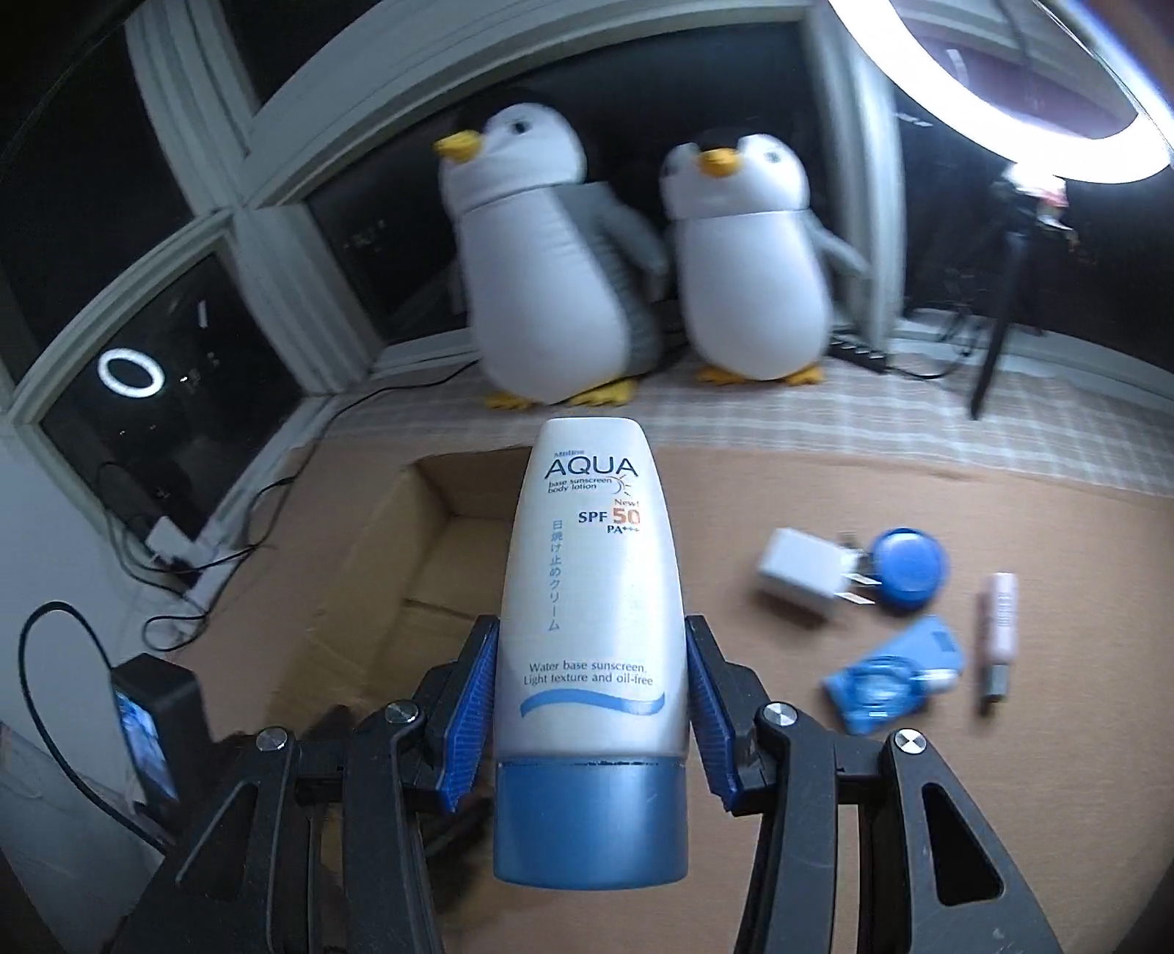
**In image pixel coordinates, with x growing rightward, does the white AQUA sunscreen tube near column 591, row 587 have a smaller x value than the blue packet near column 891, row 679?**
yes

**If the white charger plug near column 803, row 576 is ranked as more distant from the camera than the white AQUA sunscreen tube near column 591, row 587, is that ranking correct or wrong?**
correct

**To push the white AQUA sunscreen tube near column 591, row 587 away from the white charger plug near column 803, row 576, should I put my hand on the right or left side of the white AQUA sunscreen tube near column 591, row 587, as seen from the camera?**
right

**To tow the blue packet near column 891, row 679 further from the centre of the photo, which side of it should the rope be tied to, left or right?**
right

